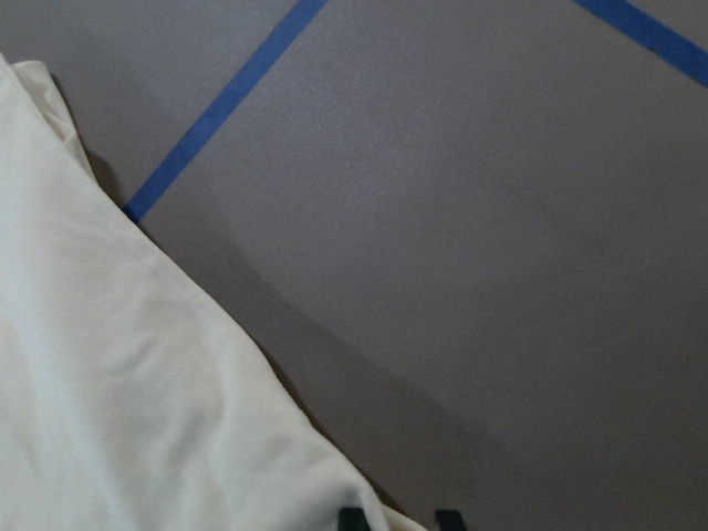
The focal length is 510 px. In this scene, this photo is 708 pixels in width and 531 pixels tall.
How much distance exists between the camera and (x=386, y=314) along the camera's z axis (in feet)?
0.589

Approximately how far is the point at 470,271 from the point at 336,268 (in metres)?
0.047

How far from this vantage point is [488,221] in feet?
0.576

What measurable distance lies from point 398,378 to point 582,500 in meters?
0.067

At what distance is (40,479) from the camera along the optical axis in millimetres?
189

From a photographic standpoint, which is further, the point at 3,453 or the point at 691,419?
the point at 3,453

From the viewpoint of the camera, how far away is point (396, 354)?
0.177 m

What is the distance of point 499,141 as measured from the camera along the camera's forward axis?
0.179 meters

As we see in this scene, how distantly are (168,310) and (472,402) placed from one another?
0.114 meters

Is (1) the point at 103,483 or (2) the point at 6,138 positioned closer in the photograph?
(1) the point at 103,483

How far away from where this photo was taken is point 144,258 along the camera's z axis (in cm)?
19.7

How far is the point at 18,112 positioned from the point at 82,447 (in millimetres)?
144

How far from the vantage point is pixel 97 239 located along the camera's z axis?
20.0cm

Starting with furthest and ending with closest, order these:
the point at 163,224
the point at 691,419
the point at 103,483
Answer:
the point at 163,224, the point at 103,483, the point at 691,419

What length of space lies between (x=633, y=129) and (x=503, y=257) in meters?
0.059

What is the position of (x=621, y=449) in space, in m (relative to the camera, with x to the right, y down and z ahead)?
(0.082, 0.057, 0.157)

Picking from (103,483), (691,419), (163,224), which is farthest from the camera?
(163,224)

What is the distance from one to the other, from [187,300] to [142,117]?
0.083m

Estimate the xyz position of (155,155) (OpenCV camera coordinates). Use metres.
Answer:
(-0.082, -0.045, 0.211)

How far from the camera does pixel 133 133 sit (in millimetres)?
215

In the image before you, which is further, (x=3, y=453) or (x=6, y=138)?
(x=6, y=138)

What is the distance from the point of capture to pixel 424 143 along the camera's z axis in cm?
18.5

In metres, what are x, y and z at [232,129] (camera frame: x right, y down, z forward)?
(-0.049, -0.053, 0.204)
